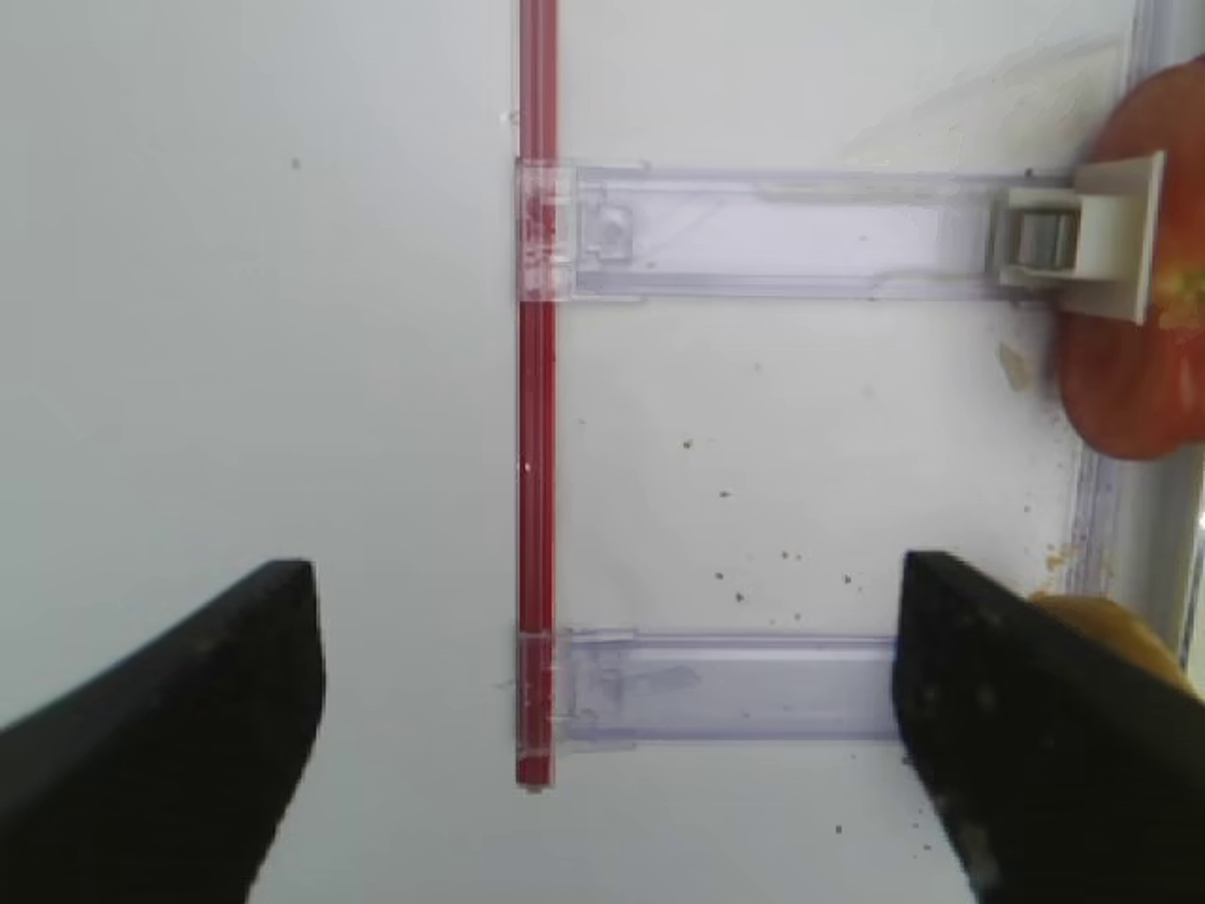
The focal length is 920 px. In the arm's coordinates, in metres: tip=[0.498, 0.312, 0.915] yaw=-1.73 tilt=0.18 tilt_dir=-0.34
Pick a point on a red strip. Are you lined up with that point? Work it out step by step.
Red strip: at (539, 377)
Where the gripper would land: (586, 401)
Error right in the image ≈ -0.014 m
Error up in the image ≈ 0.007 m
Image right, in the arm's axes = (cos(yaw), sin(yaw)) = (cos(-1.73), sin(-1.73)) = (-0.159, -0.987)
Image up, in the arm's axes = (-sin(yaw), cos(yaw)) = (0.987, -0.159)
Move = error right * image right + error up * image up = -0.014 * (-0.159, -0.987) + 0.007 * (0.987, -0.159) = (0.009, 0.013) m
Target = tip + move = (0.498, 0.312) + (0.009, 0.013) = (0.507, 0.325) m
Length of the move = sqrt(0.009^2 + 0.013^2) = 0.016 m
Lined up (within 0.02 m)? 0.016 < 0.02, so yes
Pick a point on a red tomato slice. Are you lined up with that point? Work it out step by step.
Red tomato slice: at (1140, 356)
Where the gripper would land: (586, 401)
Error right in the image ≈ 0.130 m
Error up in the image ≈ 0.019 m
Image right, in the arm's axes = (cos(yaw), sin(yaw)) = (cos(-1.73), sin(-1.73)) = (-0.159, -0.987)
Image up, in the arm's axes = (-sin(yaw), cos(yaw)) = (0.987, -0.159)
Move = error right * image right + error up * image up = 0.130 * (-0.159, -0.987) + 0.019 * (0.987, -0.159) = (-0.002, -0.131) m
Target = tip + move = (0.498, 0.312) + (-0.002, -0.131) = (0.496, 0.181) m
Length of the move = sqrt((-0.002)^2 + (-0.131)^2) = 0.131 m
Lined up (within 0.02 m)? 0.131 >= 0.02, so no
